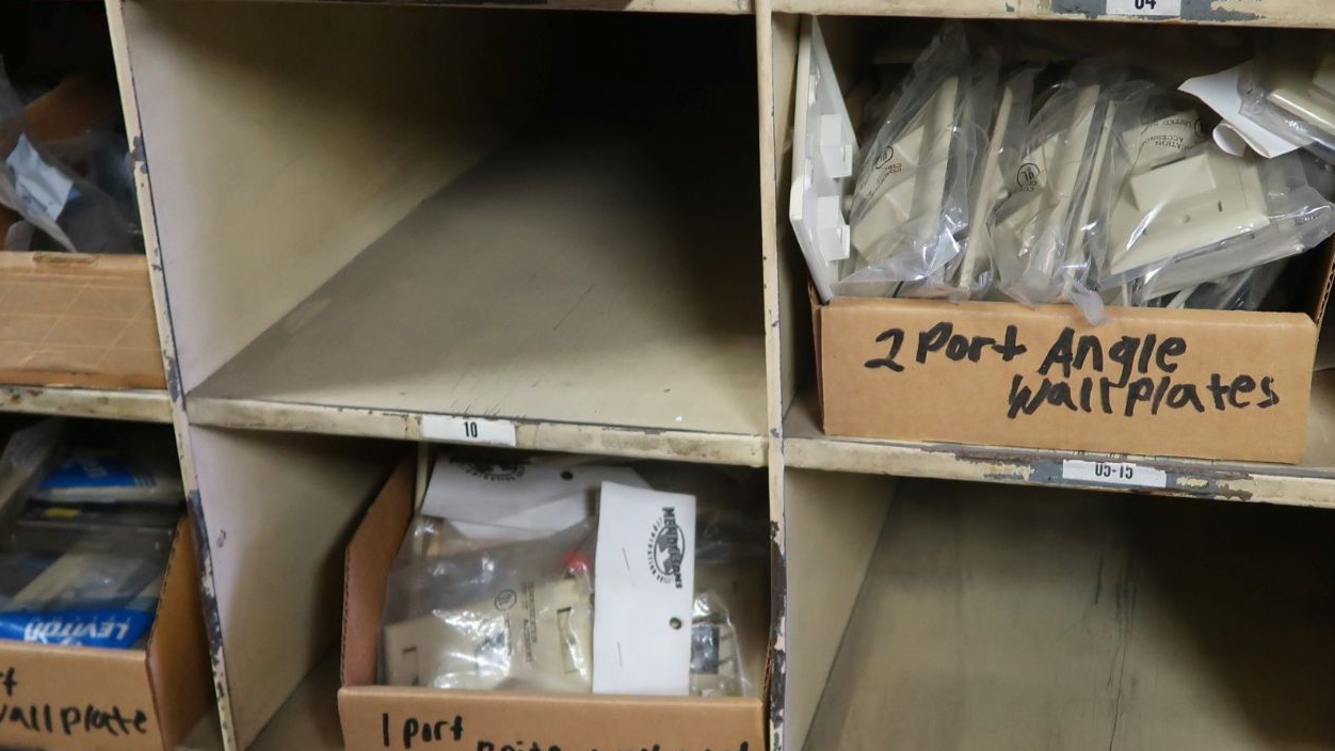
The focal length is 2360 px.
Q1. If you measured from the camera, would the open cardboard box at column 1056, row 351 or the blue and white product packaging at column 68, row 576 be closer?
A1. The open cardboard box.

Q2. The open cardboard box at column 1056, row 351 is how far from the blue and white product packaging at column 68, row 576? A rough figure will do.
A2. 50 cm.

